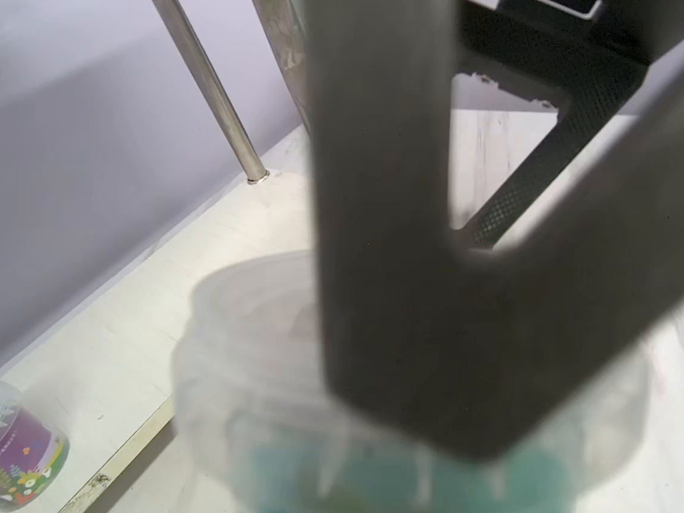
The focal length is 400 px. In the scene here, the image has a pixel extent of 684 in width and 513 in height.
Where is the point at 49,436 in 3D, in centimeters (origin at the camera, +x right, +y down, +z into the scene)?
(-20.7, 12.4, 32.9)

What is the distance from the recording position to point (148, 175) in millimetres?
693

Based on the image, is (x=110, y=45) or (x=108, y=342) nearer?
(x=108, y=342)

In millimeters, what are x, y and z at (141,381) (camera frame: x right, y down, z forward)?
(-162, 99, 367)

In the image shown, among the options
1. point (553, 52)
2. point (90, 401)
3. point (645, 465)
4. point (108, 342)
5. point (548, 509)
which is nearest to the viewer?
point (548, 509)

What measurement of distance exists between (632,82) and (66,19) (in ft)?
2.22

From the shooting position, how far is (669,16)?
0.08 m

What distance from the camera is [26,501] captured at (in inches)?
12.41

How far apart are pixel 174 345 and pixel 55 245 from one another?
350 mm

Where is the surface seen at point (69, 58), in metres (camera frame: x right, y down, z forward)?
(-0.338, -0.234, 0.597)

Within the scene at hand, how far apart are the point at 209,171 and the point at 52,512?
0.55 meters

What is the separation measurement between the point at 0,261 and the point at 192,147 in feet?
0.95

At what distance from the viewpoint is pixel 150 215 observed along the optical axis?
27.81 inches

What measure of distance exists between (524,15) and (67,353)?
470 mm

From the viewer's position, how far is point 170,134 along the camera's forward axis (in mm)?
701

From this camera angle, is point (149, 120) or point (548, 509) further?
point (149, 120)

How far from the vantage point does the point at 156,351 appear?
388 mm

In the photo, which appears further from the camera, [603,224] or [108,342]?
[108,342]

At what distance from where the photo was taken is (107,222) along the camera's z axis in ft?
2.19

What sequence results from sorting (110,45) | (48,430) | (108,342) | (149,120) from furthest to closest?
(149,120) > (110,45) > (108,342) > (48,430)

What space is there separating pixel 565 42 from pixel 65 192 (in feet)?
2.19

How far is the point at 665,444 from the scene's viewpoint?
232mm

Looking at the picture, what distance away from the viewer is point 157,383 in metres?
0.36
